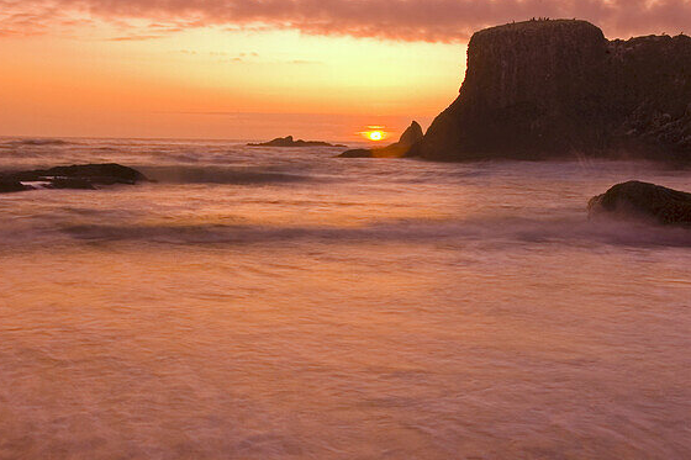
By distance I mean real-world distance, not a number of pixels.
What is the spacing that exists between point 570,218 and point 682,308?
27.7 ft

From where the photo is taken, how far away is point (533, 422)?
3748mm

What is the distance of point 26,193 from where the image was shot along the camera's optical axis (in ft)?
62.5

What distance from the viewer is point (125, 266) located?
915cm

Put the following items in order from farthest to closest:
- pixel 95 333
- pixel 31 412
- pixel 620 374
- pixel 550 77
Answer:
pixel 550 77, pixel 95 333, pixel 620 374, pixel 31 412

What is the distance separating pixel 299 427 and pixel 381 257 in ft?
23.4

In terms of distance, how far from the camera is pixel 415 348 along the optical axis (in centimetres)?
527

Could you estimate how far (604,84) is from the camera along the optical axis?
5826 centimetres

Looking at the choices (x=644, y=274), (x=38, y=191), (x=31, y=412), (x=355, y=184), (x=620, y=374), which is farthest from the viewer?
(x=355, y=184)

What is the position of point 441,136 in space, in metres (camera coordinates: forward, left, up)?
(60.08, -7.47, 7.23)

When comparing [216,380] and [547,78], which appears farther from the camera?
[547,78]

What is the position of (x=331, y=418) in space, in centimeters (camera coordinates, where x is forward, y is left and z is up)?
(382, 7, -98)

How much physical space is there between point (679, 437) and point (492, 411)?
898 mm

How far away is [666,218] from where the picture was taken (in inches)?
481

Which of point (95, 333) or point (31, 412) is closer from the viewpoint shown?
point (31, 412)

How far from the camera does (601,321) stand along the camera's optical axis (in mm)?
6245

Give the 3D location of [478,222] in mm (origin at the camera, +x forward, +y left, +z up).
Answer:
(15732, -2744, 125)

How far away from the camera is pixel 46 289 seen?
7.45 meters

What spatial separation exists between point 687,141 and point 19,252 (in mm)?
52173

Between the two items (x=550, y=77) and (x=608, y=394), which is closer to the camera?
(x=608, y=394)

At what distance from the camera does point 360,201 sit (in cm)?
2201

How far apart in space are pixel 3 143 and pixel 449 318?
62.6 m

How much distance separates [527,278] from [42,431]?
6220mm
